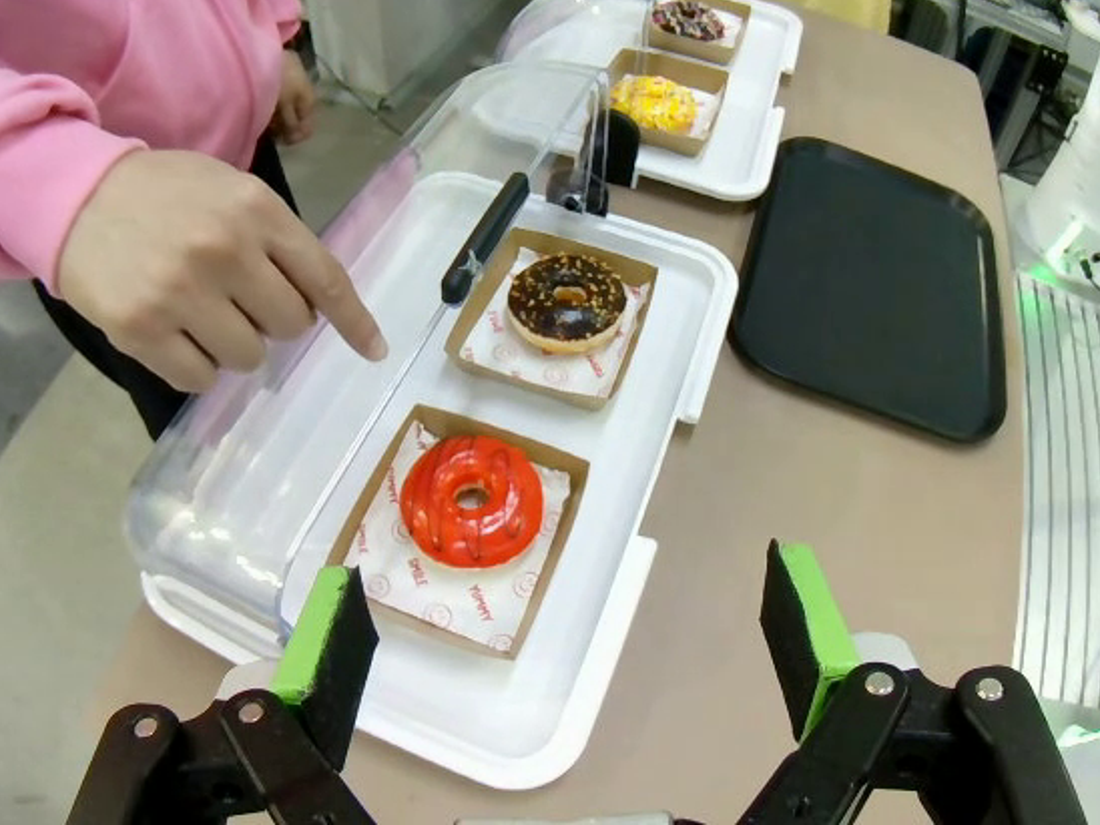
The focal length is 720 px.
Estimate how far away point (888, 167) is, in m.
0.707
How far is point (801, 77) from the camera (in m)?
0.822
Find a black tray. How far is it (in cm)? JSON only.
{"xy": [868, 302], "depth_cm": 61.0}
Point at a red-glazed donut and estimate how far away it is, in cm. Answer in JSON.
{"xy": [484, 534], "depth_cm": 44.2}
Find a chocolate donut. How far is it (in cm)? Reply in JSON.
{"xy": [571, 298], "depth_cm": 57.2}
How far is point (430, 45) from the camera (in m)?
2.310
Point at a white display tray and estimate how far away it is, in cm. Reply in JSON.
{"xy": [502, 723], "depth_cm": 40.7}
